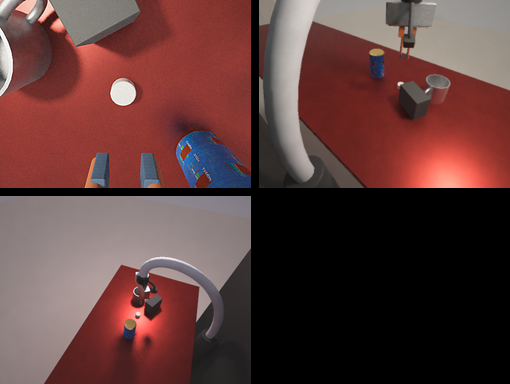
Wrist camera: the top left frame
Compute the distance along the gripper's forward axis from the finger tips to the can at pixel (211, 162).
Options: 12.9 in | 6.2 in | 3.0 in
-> 3.0 in
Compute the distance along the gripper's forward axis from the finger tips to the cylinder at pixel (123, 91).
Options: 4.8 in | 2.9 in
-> 4.8 in
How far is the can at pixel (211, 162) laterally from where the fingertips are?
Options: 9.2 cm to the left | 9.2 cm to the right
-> 9.2 cm to the right
